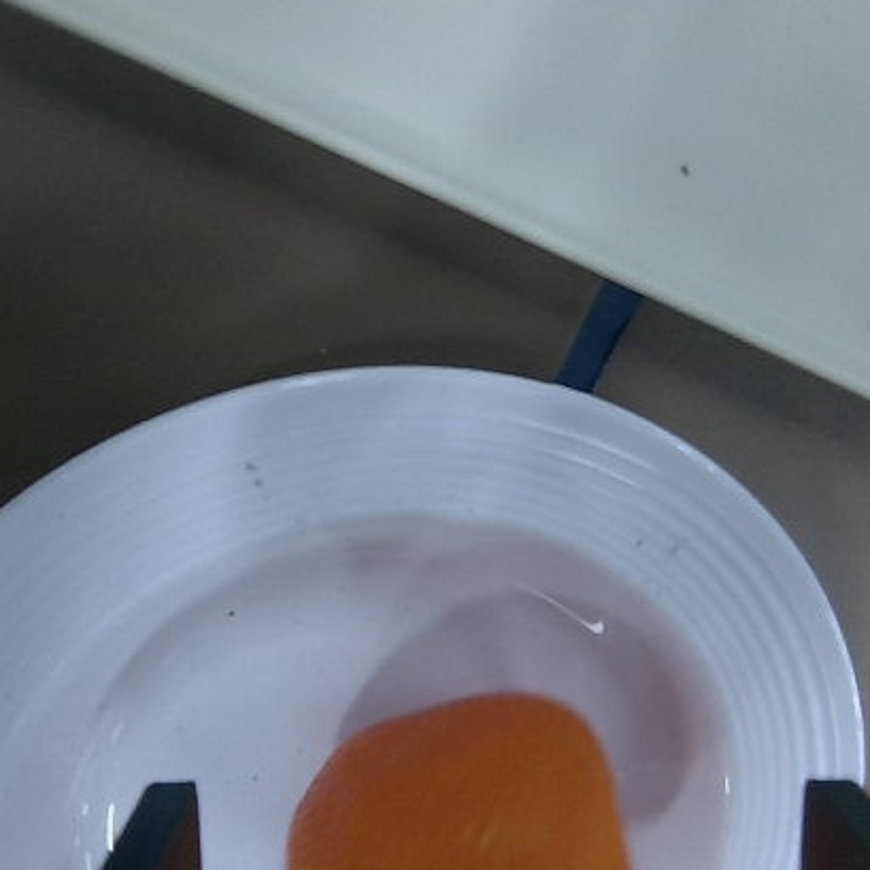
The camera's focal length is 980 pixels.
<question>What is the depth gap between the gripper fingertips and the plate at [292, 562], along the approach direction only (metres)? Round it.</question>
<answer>0.04 m</answer>
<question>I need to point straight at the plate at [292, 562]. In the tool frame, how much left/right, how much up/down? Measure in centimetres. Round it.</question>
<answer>left 4 cm, then up 3 cm</answer>
